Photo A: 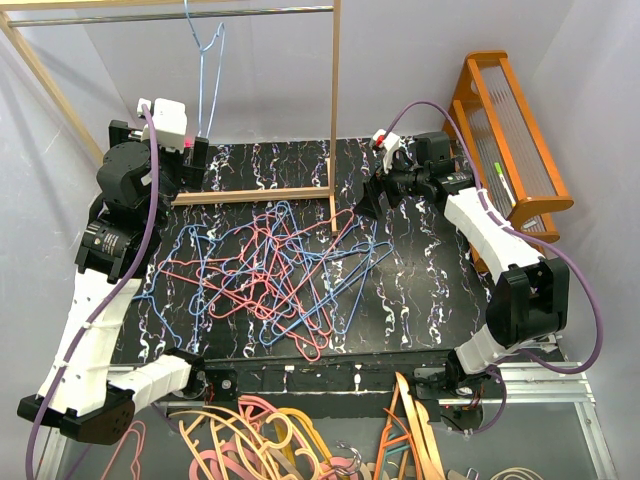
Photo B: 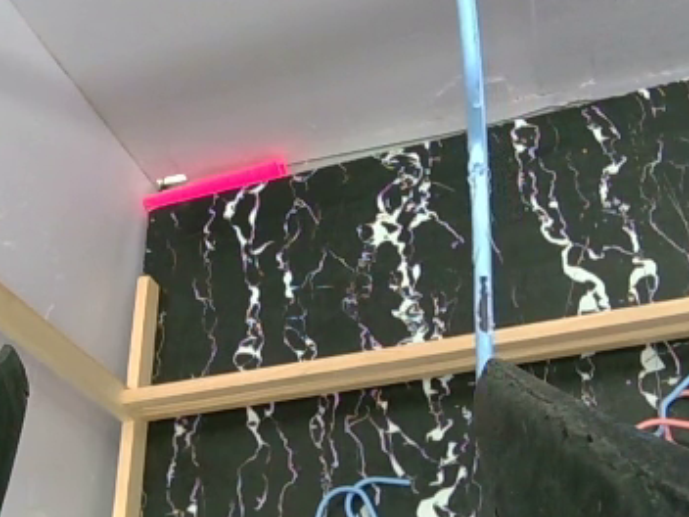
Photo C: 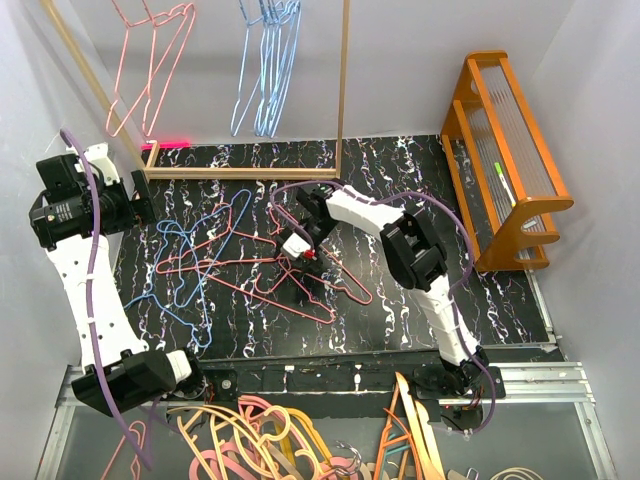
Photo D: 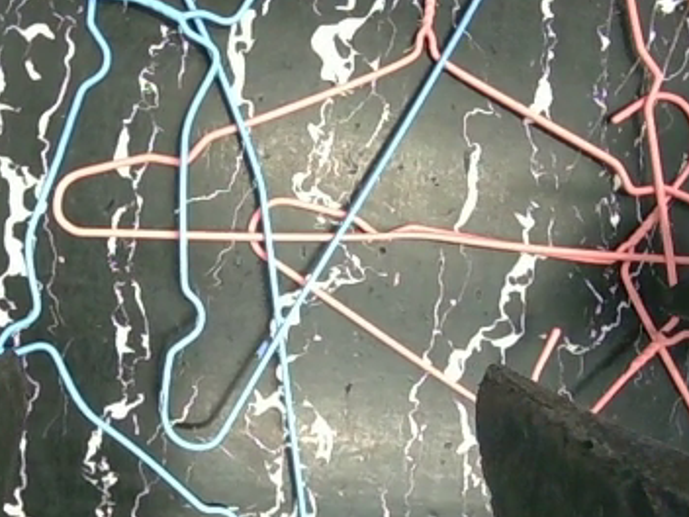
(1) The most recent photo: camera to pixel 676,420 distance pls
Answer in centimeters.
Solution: Pixel 676,420 sits about 49.9 cm away.
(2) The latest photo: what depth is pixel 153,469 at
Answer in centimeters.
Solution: Estimated at 41.9 cm.
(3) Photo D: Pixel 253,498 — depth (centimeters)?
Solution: Close to 43.4 cm.
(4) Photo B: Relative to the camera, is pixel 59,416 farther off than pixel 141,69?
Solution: No.
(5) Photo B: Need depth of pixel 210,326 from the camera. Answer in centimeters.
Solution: That's 69.1 cm.
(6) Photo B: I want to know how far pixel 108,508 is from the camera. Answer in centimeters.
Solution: About 61.9 cm.
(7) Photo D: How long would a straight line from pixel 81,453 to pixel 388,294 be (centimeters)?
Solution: Approximately 19.5 cm.
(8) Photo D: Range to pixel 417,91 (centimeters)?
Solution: Roughly 44.6 cm.
